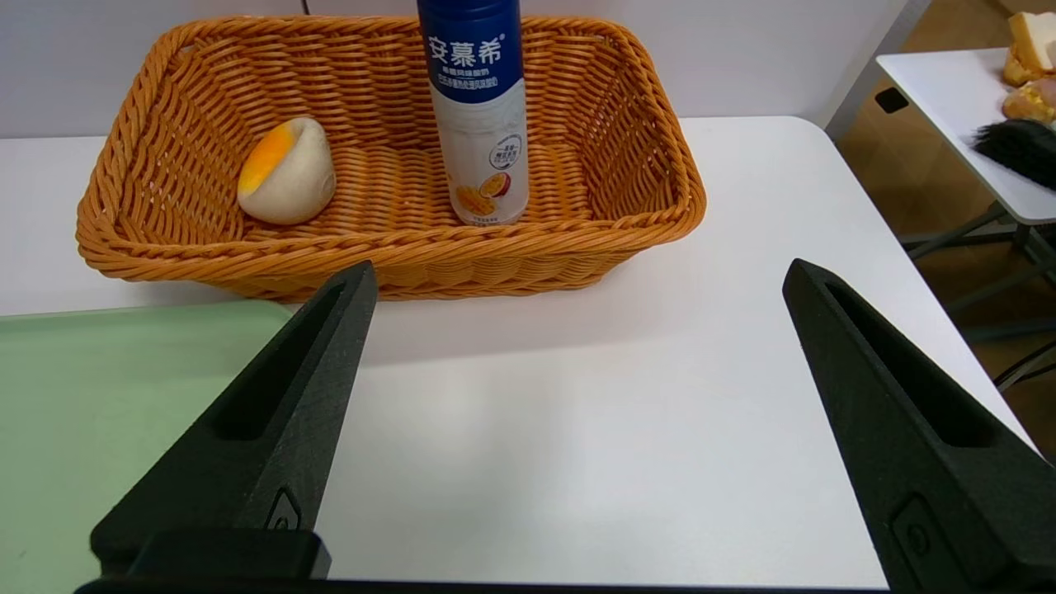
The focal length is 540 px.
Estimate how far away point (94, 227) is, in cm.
23.9
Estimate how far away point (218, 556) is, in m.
0.06
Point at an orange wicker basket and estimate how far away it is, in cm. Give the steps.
Location: (627, 223)
Opposite edges: (97, 158), (693, 158)
Apparent size = 693 − 97 = 596 px
Physical size ≈ 30.1 cm
Distance from the camera = focal length × physical size / apparent size = 540 × 30.1 / 596 = 27.3 cm
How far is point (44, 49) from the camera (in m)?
0.34
